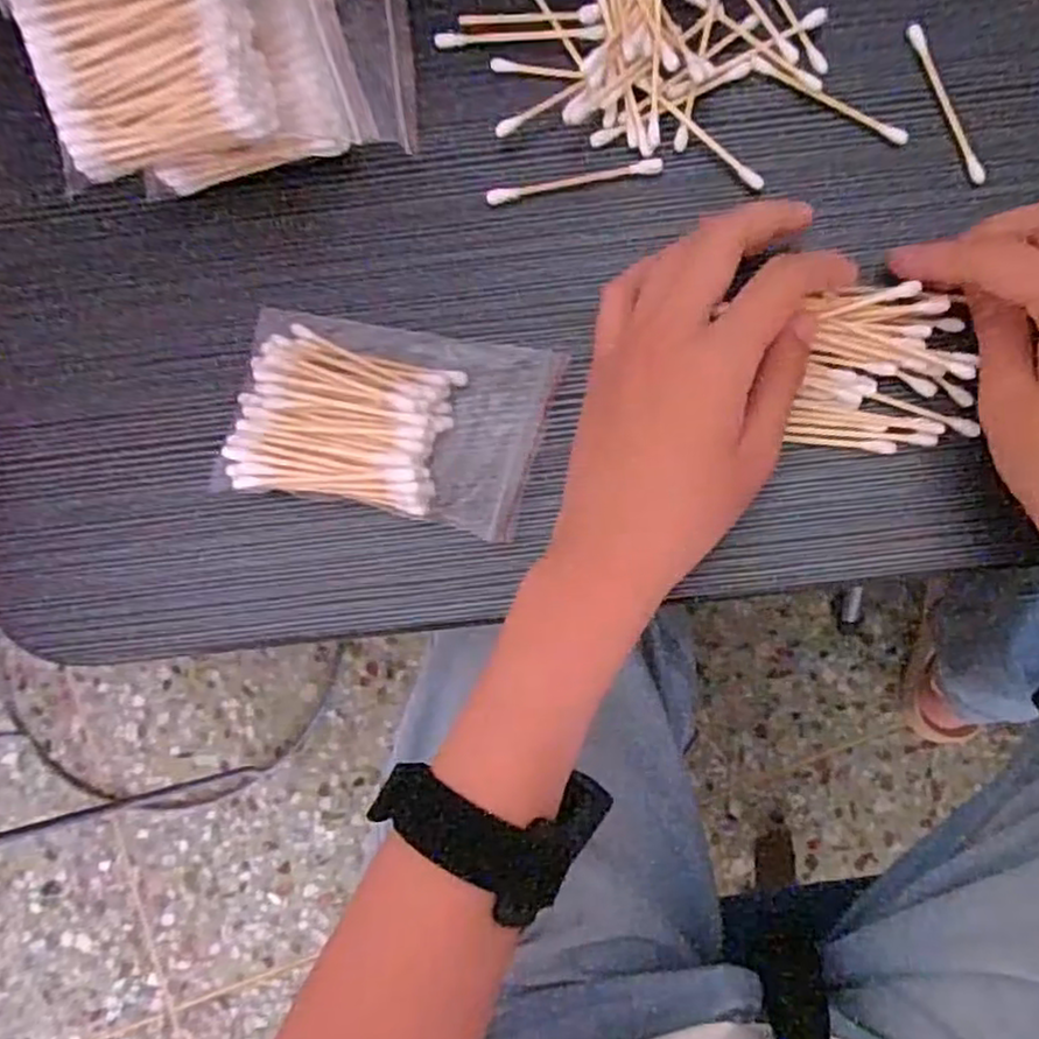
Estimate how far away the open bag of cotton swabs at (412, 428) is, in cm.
30.8
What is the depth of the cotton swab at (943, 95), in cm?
31.8
